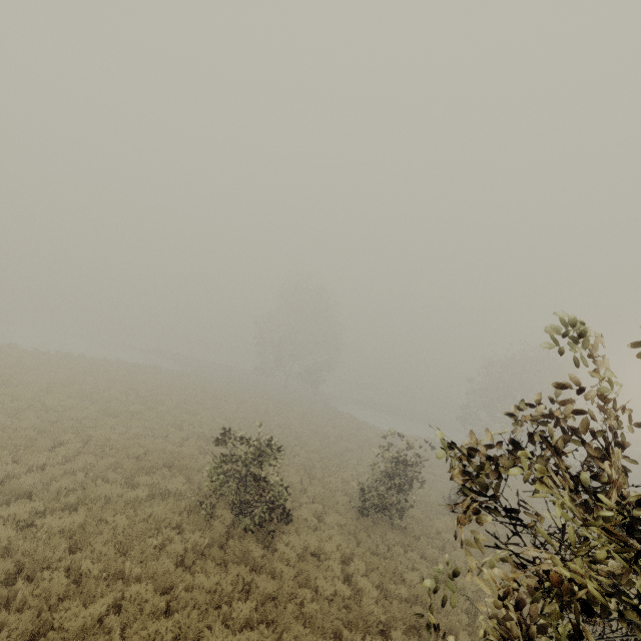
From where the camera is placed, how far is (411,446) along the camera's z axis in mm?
13430

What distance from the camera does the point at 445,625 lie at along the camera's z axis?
8195 mm

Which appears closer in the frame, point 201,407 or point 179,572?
point 179,572

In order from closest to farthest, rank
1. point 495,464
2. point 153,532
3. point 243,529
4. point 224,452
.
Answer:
1. point 495,464
2. point 153,532
3. point 243,529
4. point 224,452

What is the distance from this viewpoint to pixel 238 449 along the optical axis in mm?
10414

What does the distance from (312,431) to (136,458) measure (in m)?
14.8

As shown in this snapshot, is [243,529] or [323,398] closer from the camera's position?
[243,529]

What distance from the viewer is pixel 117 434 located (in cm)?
1491

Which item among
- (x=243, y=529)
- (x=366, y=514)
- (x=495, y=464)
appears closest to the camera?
(x=495, y=464)

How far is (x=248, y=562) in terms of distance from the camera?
8914 millimetres

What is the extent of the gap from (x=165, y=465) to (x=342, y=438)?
17056mm

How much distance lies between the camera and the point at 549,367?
3328cm

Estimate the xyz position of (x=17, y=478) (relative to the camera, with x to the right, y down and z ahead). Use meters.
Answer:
(-9.08, 4.73, 9.61)

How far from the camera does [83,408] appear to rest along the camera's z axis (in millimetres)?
15758

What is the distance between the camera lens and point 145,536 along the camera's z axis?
27.8ft

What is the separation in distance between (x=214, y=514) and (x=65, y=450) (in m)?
6.39

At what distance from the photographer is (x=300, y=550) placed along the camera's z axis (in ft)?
31.0

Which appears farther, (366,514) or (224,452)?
(224,452)

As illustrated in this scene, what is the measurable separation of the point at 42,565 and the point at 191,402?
56.0ft
